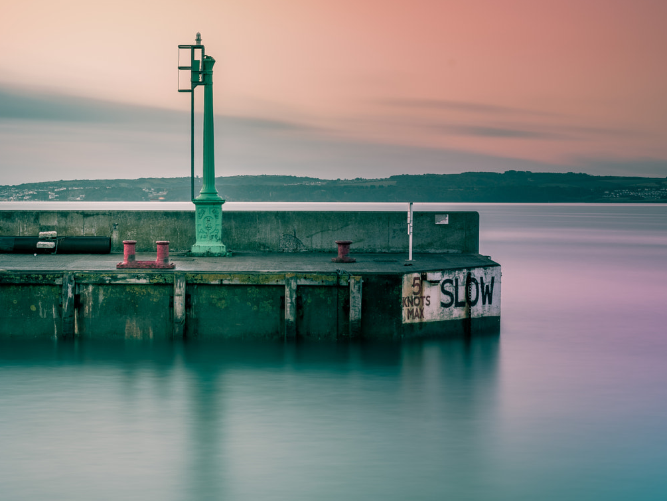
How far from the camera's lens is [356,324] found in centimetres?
1799

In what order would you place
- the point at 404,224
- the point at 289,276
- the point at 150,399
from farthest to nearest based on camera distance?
1. the point at 404,224
2. the point at 289,276
3. the point at 150,399

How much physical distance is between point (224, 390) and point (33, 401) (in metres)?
2.81

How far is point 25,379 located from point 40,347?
287cm

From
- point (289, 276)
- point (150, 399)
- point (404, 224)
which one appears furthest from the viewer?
point (404, 224)

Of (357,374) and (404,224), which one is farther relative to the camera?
(404,224)

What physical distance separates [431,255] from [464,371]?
16.9 ft

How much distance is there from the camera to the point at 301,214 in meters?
23.3

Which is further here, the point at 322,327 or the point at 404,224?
the point at 404,224

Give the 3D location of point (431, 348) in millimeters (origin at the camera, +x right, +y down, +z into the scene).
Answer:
(1753, 1786, 19292)

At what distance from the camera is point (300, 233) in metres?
22.7

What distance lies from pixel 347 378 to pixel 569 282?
2711 centimetres

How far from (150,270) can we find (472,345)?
6.48m

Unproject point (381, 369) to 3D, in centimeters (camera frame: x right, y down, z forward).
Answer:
(76, 193, 1707)

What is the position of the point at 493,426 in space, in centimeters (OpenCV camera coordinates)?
(210, 234, 1413)

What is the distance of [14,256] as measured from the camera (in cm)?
2061

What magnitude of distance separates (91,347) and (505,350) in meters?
8.13

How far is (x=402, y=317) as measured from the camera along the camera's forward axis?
18.1 m

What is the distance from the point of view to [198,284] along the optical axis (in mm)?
17939

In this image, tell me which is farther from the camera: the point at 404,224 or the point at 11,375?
the point at 404,224

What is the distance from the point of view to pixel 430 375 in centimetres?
1711

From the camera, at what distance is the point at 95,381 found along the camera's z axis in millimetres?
15798

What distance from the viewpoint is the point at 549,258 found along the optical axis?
58.2 metres
